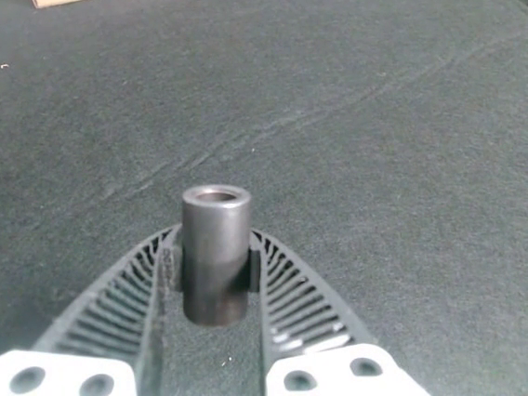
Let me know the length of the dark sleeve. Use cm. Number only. 4.1
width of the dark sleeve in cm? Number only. 1.9
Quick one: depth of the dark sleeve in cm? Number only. 11.4
